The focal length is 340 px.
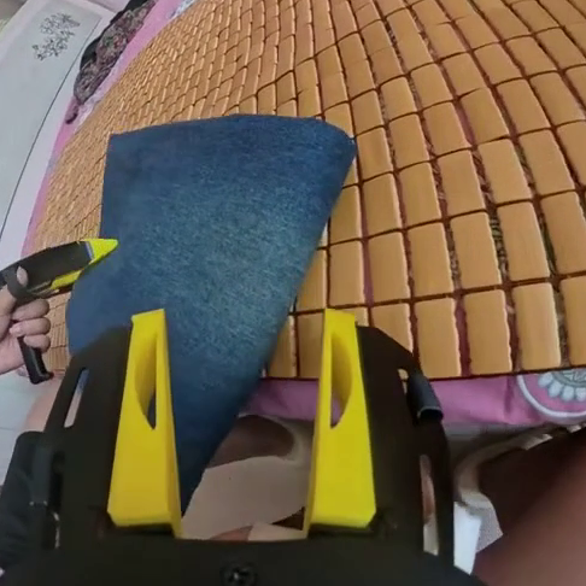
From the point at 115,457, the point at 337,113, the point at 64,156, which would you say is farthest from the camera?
the point at 64,156

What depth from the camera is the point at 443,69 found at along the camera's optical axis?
16.9 centimetres

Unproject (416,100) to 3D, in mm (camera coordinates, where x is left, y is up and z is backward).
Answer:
(-75, 111, -176)

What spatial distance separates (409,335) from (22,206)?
129.2 cm

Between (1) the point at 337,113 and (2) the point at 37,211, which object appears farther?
(2) the point at 37,211

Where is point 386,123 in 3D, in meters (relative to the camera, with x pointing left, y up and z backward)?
(-0.058, 0.100, -0.186)

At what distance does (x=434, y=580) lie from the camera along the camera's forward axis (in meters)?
0.042

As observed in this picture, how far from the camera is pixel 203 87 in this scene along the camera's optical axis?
1.186 feet

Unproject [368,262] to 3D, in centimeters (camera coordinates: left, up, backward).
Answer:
(-3.8, 1.6, -17.1)

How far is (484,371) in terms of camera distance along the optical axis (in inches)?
5.05

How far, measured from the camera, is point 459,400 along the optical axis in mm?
137

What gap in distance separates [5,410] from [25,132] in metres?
1.036

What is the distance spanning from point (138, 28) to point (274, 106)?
94.5cm

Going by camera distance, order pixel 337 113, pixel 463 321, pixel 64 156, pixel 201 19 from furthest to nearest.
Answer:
pixel 64 156, pixel 201 19, pixel 337 113, pixel 463 321

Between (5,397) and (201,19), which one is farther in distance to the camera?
(5,397)

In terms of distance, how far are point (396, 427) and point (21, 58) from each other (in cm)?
171.2

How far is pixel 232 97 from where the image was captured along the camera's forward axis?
30.5cm

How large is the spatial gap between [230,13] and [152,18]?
608 mm

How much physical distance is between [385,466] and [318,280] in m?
0.126

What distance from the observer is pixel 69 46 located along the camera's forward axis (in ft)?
3.479

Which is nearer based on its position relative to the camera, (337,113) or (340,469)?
(340,469)

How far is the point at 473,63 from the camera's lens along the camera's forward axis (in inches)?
6.21

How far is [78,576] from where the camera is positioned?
3.5 cm
